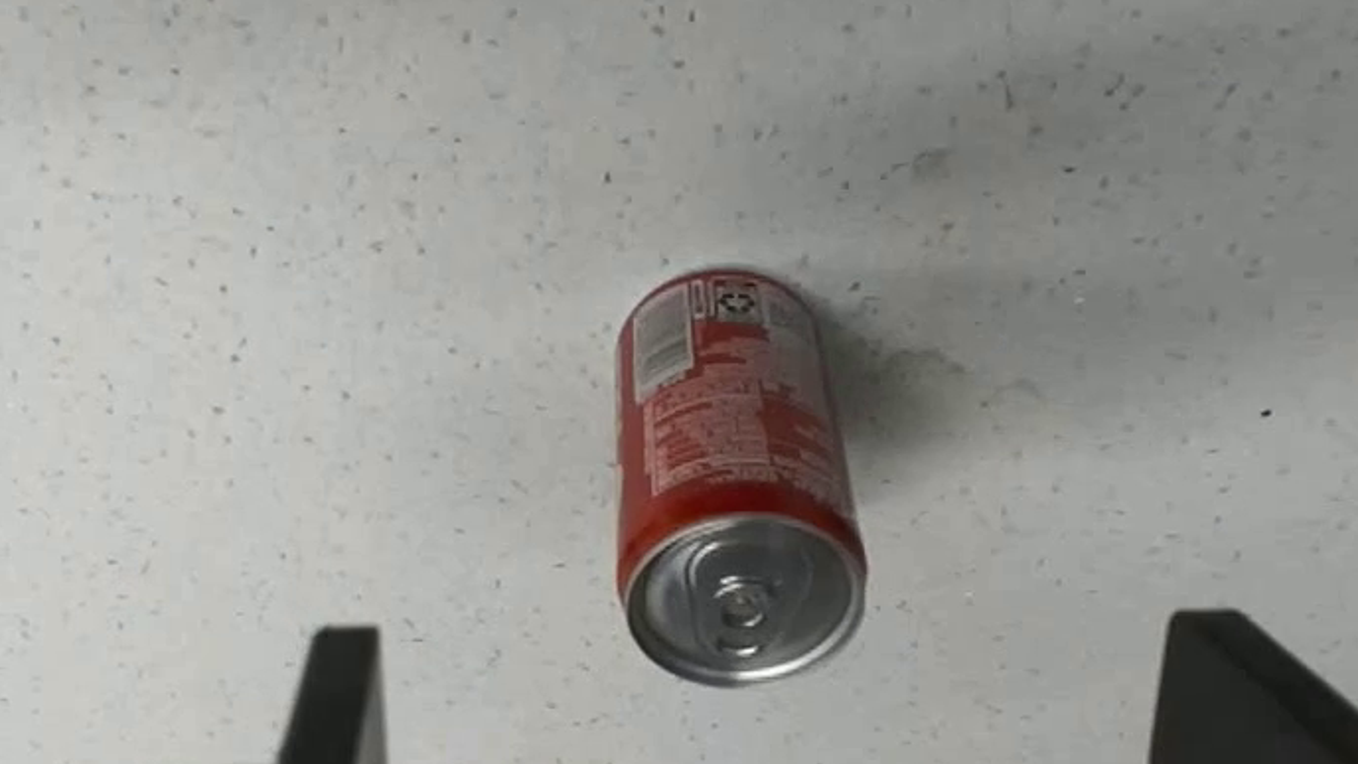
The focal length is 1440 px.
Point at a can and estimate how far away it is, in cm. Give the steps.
Pixel: (735, 504)
Edge pixels: (622, 498), (841, 454)
Size in the image = sqrt((841 - 622)^2 + (498 - 454)^2) = 223 px
Physical size: about 5.1 cm
Distance = focal length * physical size / size in the image = 1440 * 5.1 / 223 = 32.9 cm
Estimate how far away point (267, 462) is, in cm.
44.3
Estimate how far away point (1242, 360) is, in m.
0.400
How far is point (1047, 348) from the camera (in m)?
0.401
